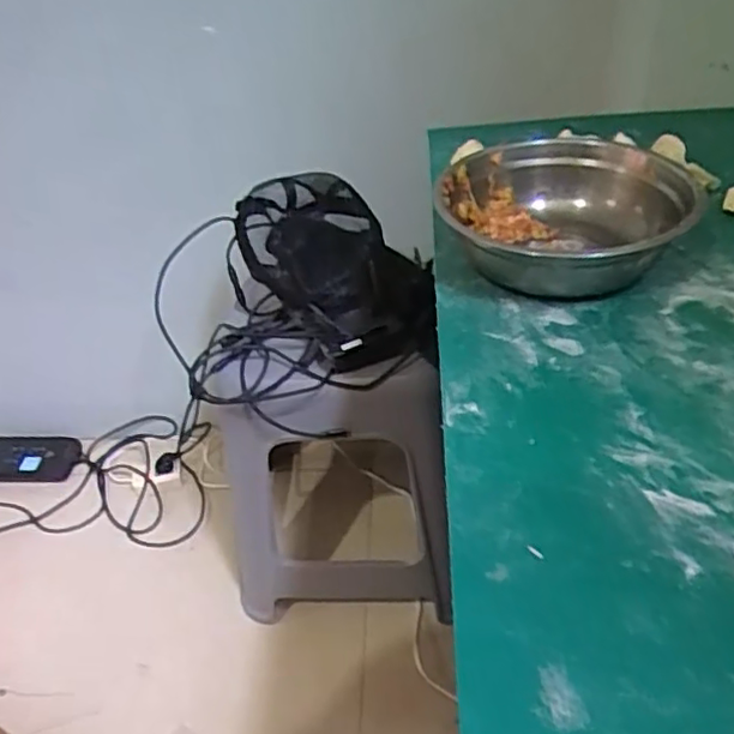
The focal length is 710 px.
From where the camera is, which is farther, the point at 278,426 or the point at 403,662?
the point at 403,662

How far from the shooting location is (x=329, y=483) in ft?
4.37

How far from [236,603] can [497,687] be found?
0.91 metres

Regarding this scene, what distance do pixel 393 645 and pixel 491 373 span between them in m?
0.74

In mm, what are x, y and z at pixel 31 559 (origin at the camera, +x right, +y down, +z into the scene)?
(-584, 335, 1242)

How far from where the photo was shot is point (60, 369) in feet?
4.50

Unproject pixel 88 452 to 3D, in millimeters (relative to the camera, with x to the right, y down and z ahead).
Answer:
(-554, 170, 1417)

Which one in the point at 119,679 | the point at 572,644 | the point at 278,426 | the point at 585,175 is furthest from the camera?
the point at 119,679

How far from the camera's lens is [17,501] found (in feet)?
4.37

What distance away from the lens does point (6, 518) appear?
1.30 meters

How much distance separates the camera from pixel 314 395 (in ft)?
2.87

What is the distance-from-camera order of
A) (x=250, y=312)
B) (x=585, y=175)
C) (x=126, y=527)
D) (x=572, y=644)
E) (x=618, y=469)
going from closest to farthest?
1. (x=572, y=644)
2. (x=618, y=469)
3. (x=585, y=175)
4. (x=250, y=312)
5. (x=126, y=527)

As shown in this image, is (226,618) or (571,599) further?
(226,618)

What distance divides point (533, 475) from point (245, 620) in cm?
85.6

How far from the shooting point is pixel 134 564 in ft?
4.05

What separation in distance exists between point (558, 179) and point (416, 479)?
0.45 meters

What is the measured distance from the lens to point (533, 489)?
0.41 m

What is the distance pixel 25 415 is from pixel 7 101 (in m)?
0.61

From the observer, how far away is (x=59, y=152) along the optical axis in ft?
3.72

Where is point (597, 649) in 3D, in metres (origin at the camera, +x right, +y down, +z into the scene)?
(0.108, 0.133, 0.335)

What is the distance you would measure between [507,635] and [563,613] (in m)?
0.03

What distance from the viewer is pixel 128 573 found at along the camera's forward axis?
1.22 meters

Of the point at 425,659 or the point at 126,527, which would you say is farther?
the point at 126,527
